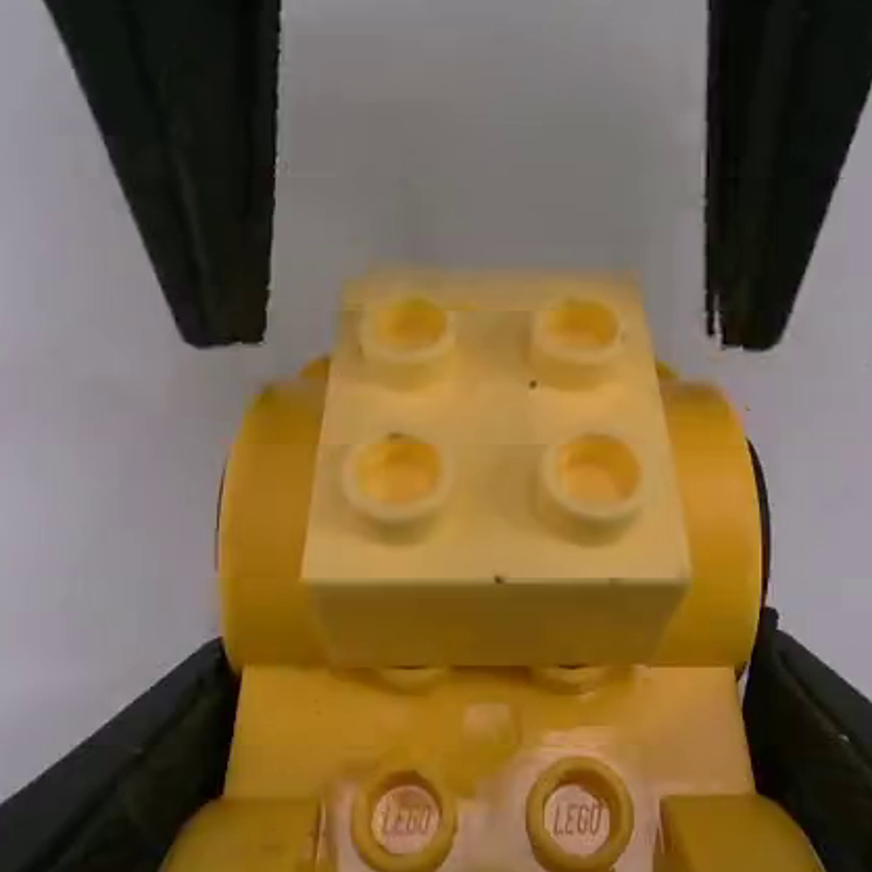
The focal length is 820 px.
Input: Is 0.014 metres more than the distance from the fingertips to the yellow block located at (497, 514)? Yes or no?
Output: no
